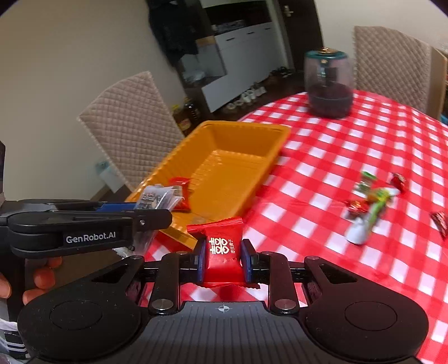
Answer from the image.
Q1. How far does the camera sit from the red candy packet at (222,246)? Measure in cm. Use a full sentence.
A1. The estimated depth of the red candy packet at (222,246) from the camera is 12.7 centimeters.

Q2. Find the depth of the teal lid at (316,54). Measure in cm. Use a full sentence.
A2. The estimated depth of the teal lid at (316,54) from the camera is 36.4 centimeters.

Q3. Camera distance of the silver packet at (157,197)? Measure in cm. Use a full sentence.
A3. The image puts the silver packet at (157,197) at a depth of 20.5 centimeters.

Q4. How far off is the teal lid at (316,54) from the tray at (276,151)? Measure in cm. Use a full sentence.
A4. Measured in 3D, the distance from the tray at (276,151) to the teal lid at (316,54) is 28.0 centimeters.

Q5. What's the range from the camera to the tray at (276,151)? Measure in cm. Tell me briefly.
A5. The depth of the tray at (276,151) is 32.8 centimeters.

Q6. How far away does the spot at pixel (186,117) sit from the point where this was shot? Measure in cm. Use a full sentence.
A6. From the lens, the spot at pixel (186,117) is about 225.4 centimeters away.

Q7. For this image, is the spot at pixel (163,184) less than 19 centimeters away from the camera?
A7. no

Q8. Give the depth of the spot at pixel (320,157) relative to the camera. Measure in cm. Use a full sentence.
A8. The image puts the spot at pixel (320,157) at a depth of 37.7 centimeters.

